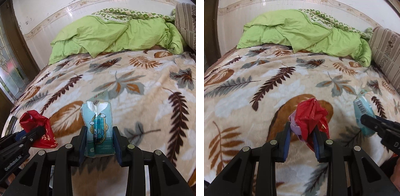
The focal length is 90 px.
- Work out whether the opened blue tissue pack near (99, 127) or the leaf-print blanket near (153, 96) is the more distant one.
- The leaf-print blanket is the more distant one.
- Estimate depth: the point at (174, 139).
- It's about 11.1cm away.
- For the point at (169, 108) and the point at (125, 95), whose distance to the camera is larger?
- That's the point at (125, 95).
- What's the additional depth of the point at (105, 58) compared with the point at (103, 118)?
- Roughly 35.5cm farther from the camera.
- Depth to the point at (123, 103), please.
- I'd say 21.4cm.
- What distance is the point at (148, 160) from the camera at?
- Roughly 5.7cm from the viewpoint.
